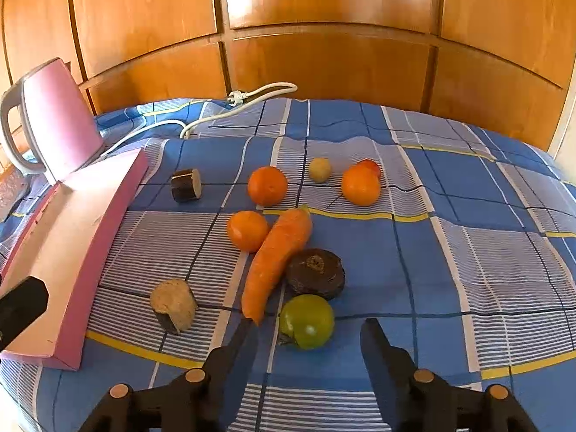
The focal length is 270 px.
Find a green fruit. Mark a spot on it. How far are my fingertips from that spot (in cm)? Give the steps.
Where the fingertips would meet: at (310, 326), depth ≈ 12.9 cm
Green fruit: at (305, 315), depth ≈ 15.1 cm
Forward = object depth − fingertip depth = 15.1 − 12.9 = 2.2 cm
Right of the fingertips ≈ -0.2 cm
Down from the fingertips ≈ -0.1 cm
Distance = √(forward² + right² + down²) = √(2.2² + (-0.2)² + (-0.1)²) = 2.2 cm
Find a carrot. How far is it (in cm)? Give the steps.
Location: (288, 237)
Edge pixels: (257, 251), (285, 267)
Span in the image = √((285 − 257)² + (267 − 251)²) = 32 px
Actual span ≈ 2.3 cm
Depth = focal length × actual span ÷ span in the image = 270 × 2.3 ÷ 32 = 19.4 cm
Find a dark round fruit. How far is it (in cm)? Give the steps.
Location: (315, 272)
Edge pixels: (287, 267), (344, 277)
Span in the image = √((344 − 287)² + (277 − 267)²) = 58 px
Actual span ≈ 4.0 cm
Depth = focal length × actual span ÷ span in the image = 270 × 4.0 ÷ 58 = 18.6 cm
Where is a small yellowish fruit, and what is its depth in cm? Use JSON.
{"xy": [319, 166], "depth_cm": 27.5}
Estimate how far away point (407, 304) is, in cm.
17.8
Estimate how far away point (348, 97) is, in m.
0.445
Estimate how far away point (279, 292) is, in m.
0.191
